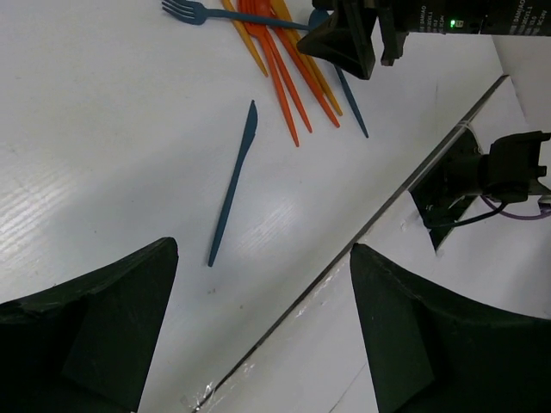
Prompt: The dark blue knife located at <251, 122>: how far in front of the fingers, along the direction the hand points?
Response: The gripper's remaining advance to be level with the dark blue knife located at <251, 122> is 9 inches.

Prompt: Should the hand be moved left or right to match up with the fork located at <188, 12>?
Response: To bring the tool in line with the fork located at <188, 12>, nudge it left.

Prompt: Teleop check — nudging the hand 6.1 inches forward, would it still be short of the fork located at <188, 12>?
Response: yep

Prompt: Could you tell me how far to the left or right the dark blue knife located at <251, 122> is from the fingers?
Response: The TCP must translate sideways to align with the dark blue knife located at <251, 122>, by 1 inch to the left.

